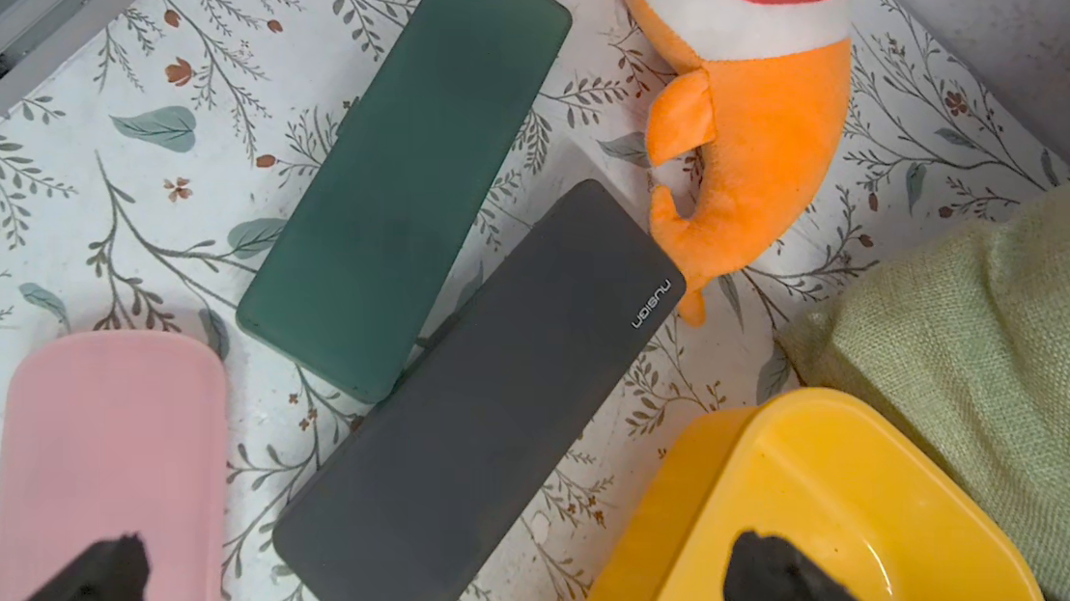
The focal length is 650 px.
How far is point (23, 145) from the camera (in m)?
0.26
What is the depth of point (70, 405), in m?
0.23
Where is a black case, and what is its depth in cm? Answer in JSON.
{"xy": [388, 532], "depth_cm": 24.0}
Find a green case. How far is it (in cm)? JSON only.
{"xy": [337, 303], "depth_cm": 25.4}
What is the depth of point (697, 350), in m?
0.32
